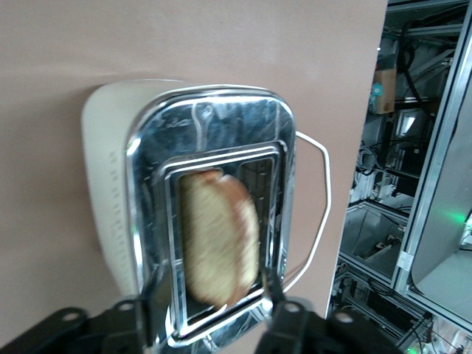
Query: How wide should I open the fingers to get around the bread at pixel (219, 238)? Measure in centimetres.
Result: 5.8 cm
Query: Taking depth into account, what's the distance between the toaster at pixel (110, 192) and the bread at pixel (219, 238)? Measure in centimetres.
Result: 9.0 cm
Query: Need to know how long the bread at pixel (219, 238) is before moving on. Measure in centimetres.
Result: 10.7 cm
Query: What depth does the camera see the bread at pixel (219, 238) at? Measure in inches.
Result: 8.1 in
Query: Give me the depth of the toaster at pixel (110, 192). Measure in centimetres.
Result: 21.7 cm
